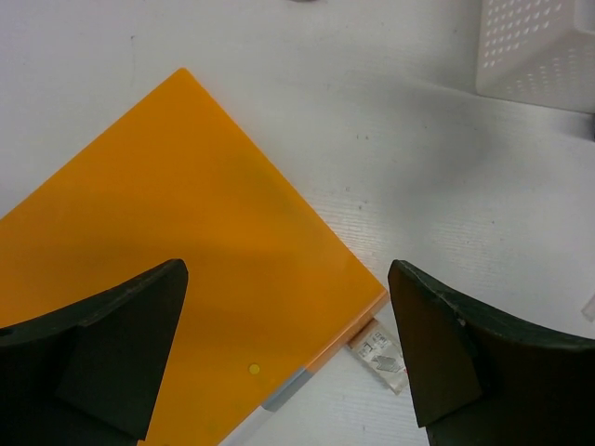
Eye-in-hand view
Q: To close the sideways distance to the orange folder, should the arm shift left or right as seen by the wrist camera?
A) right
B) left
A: B
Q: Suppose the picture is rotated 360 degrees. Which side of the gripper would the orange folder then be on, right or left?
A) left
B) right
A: A
